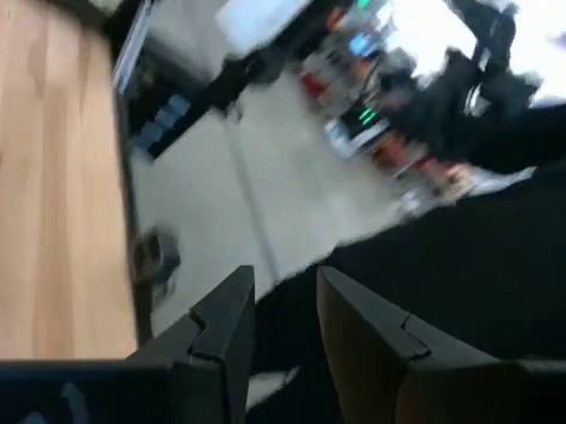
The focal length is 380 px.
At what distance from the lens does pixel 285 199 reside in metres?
3.24

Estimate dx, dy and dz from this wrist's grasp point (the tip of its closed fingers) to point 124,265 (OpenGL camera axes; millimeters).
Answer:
(-169, -37, -282)

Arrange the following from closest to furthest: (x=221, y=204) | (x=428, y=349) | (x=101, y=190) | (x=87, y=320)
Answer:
(x=428, y=349) < (x=87, y=320) < (x=101, y=190) < (x=221, y=204)

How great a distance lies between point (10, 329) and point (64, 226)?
115mm

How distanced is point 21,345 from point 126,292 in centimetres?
11.4

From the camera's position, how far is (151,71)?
2.203 ft

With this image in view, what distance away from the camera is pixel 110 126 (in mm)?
497

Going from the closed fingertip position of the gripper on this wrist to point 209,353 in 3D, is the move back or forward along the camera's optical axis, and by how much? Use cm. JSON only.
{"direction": "back", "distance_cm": 5.1}

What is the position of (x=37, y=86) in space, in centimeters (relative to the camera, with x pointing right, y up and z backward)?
(-28.8, 14.7, -42.4)

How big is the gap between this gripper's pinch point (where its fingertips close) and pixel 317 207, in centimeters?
366.0

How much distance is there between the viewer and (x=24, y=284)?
0.969 ft

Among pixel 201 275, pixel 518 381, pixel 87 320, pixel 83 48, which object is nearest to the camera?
pixel 518 381

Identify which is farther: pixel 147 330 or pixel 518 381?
pixel 147 330

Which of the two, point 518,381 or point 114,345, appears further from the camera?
point 114,345

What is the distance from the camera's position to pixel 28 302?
0.29 metres

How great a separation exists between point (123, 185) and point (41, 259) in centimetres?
15.6

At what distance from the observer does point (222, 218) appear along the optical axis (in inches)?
90.16

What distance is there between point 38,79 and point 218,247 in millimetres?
1704

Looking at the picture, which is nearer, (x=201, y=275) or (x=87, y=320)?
(x=87, y=320)

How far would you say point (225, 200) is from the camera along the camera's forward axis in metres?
2.43

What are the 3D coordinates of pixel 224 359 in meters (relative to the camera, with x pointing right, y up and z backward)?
(-0.009, -0.023, -0.060)

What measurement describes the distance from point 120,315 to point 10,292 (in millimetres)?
101

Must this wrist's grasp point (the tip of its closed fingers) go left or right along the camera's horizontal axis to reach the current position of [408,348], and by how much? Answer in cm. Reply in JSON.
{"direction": "right", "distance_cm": 1.9}

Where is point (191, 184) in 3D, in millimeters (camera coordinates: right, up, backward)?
(-540, 163, -2220)

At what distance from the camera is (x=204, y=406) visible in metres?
0.05

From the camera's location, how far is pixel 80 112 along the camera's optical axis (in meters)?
0.46

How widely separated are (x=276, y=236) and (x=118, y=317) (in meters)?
2.39
